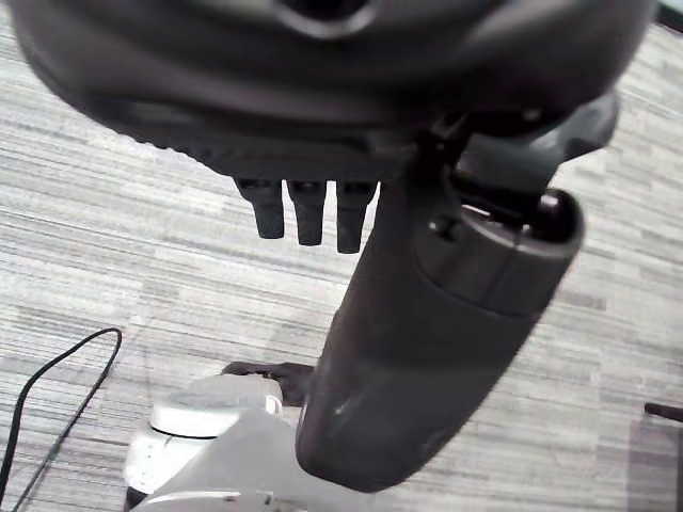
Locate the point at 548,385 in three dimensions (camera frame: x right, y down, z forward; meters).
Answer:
(0.455, 0.256, 0.700)

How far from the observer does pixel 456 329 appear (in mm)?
72

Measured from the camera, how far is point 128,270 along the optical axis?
1.856ft

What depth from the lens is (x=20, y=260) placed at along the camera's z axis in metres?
0.532

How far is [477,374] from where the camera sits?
7.9cm

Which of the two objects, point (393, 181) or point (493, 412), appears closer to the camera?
point (393, 181)

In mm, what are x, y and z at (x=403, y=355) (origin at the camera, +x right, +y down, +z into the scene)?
(16, 22, 79)

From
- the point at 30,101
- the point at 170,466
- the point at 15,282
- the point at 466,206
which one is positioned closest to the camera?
the point at 466,206

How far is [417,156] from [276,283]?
574 mm

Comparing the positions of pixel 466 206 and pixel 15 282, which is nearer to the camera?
pixel 466 206

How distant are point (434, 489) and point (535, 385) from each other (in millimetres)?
307

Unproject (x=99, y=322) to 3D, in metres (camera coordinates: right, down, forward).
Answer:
(-0.415, 0.091, 0.544)

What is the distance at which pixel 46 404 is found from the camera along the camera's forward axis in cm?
51.6

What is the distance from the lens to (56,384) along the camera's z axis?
1.713 ft

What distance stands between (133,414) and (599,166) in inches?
47.20

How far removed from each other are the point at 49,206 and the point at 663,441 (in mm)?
1403

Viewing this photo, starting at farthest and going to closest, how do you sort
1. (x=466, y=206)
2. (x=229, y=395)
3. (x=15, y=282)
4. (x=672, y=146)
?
(x=672, y=146) → (x=15, y=282) → (x=229, y=395) → (x=466, y=206)

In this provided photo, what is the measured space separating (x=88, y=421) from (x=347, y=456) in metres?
0.621

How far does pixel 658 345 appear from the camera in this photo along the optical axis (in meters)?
0.784

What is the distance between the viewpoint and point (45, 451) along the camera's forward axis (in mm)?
506

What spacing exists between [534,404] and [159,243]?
2.724ft

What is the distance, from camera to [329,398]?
0.334ft

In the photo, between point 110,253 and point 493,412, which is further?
point 493,412
